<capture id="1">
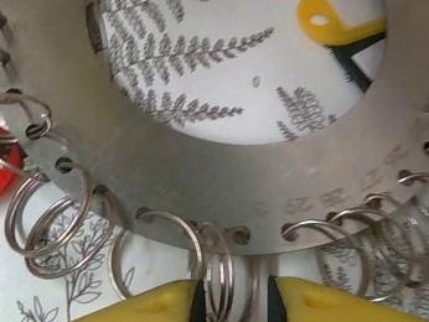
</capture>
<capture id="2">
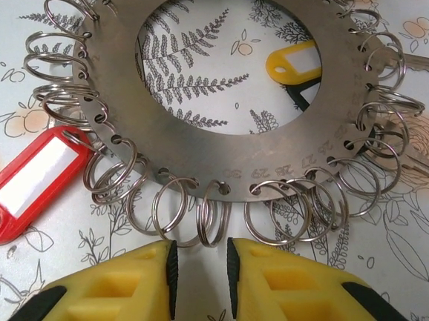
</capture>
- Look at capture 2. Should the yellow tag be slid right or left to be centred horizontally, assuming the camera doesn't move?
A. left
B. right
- A
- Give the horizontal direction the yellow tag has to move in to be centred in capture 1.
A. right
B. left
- B
